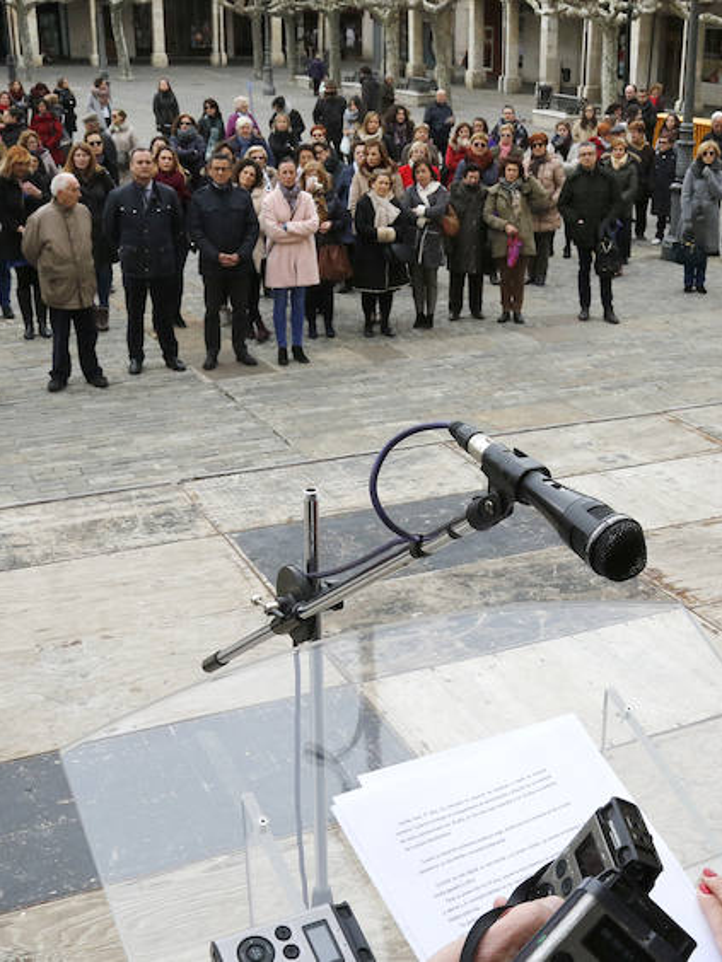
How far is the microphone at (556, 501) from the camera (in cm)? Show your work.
Opposite edges: (449, 433), (647, 551)
Actual size parallel to the image plane ≈ 38.4 cm
Size in pixels = sqrt((647 - 449)^2 + (551 - 433)^2) = 230 px
Focal length ≈ 1290 px
Depth = focal length * actual size / size in pixels = 1290 * 38.4 / 230 = 215.4 cm
